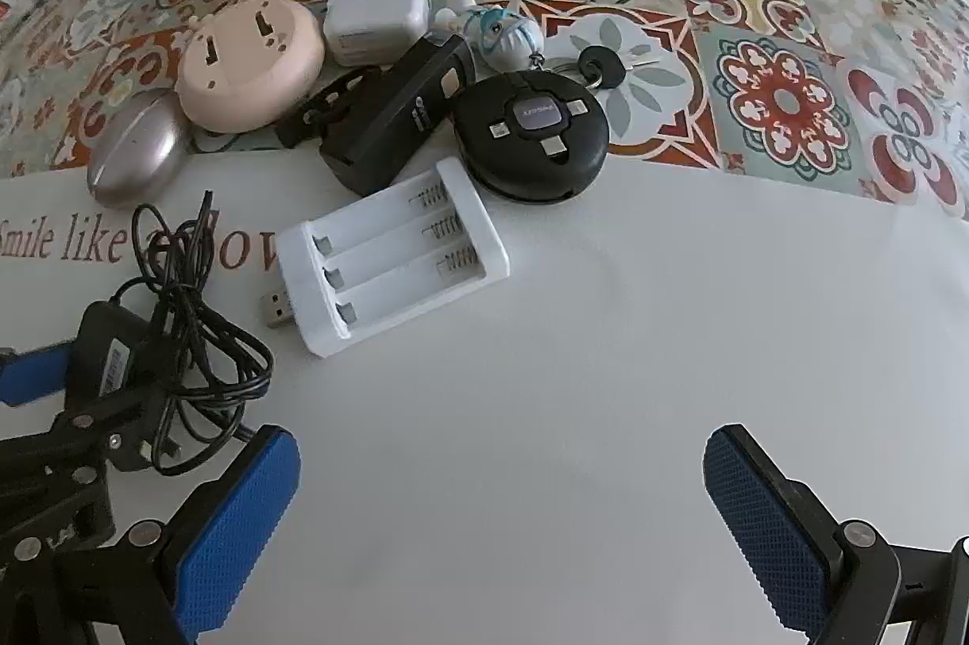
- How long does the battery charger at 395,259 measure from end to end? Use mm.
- 74 millimeters
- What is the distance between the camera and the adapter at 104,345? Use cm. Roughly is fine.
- 13 centimeters
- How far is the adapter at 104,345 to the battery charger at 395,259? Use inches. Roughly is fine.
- 5 inches
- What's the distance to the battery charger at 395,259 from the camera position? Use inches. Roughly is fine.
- 7 inches
